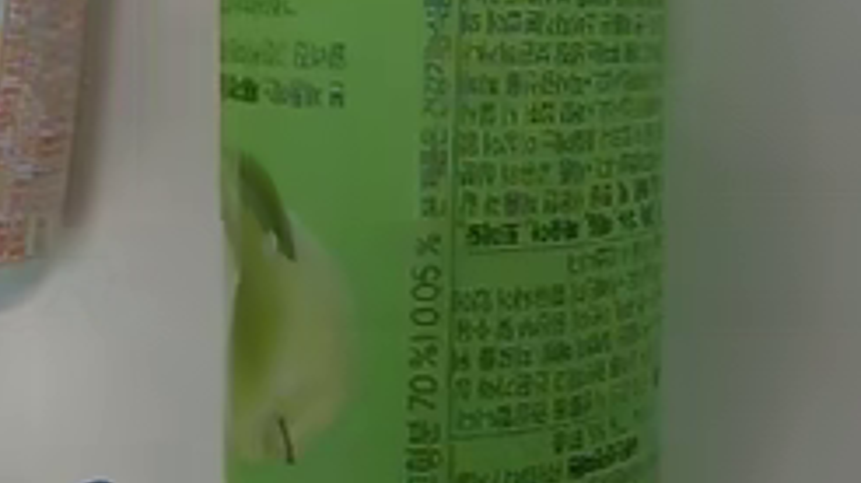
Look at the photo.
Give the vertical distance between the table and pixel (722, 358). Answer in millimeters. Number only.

0

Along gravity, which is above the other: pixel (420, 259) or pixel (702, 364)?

pixel (420, 259)

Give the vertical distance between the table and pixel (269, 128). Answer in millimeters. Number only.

63

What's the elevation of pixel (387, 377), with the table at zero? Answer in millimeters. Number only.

63

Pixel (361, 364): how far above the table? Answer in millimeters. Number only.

63

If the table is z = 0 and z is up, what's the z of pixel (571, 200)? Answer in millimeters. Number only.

49

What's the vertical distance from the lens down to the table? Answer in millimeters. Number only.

213

